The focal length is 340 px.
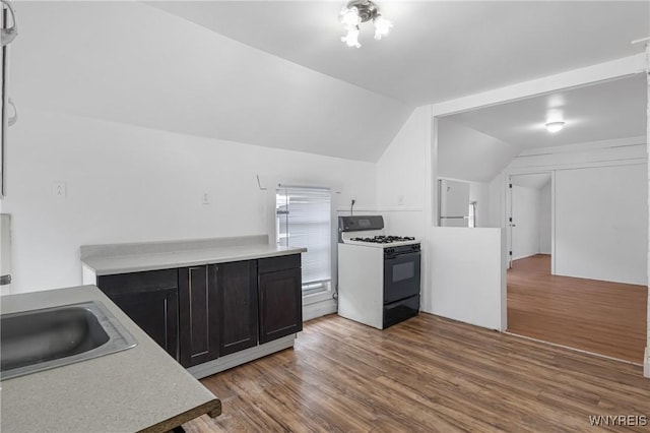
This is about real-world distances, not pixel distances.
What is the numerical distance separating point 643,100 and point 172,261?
17.1 ft

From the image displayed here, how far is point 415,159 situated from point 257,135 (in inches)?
76.8

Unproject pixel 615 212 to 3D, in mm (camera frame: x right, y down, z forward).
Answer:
(4875, -60, 5637)

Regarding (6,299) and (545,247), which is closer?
(6,299)

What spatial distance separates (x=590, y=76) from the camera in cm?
289

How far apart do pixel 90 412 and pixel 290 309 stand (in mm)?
2307

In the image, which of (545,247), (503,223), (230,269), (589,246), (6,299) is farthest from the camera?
(545,247)

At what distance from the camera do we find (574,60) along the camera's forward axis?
9.02ft

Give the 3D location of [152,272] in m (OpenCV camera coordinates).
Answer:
(-1.08, 0.35, 2.11)

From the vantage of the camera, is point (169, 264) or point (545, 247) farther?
point (545, 247)

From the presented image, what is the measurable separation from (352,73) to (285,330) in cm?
233

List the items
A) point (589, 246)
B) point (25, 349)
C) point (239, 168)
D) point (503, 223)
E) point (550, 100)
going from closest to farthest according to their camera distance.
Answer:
point (25, 349) → point (239, 168) → point (550, 100) → point (589, 246) → point (503, 223)

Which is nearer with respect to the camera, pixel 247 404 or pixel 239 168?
pixel 247 404

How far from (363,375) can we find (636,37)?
3117 mm

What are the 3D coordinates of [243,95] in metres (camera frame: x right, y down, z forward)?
(-0.69, -1.02, 2.82)

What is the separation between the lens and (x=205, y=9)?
2.04 m

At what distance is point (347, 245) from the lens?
3795 millimetres

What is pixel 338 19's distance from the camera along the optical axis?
2145 millimetres

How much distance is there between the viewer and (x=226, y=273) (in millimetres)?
2457

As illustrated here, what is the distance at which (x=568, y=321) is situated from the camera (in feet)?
12.1

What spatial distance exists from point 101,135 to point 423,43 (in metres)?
2.42

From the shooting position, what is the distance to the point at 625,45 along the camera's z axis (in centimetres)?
251

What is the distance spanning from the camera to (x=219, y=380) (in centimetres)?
242
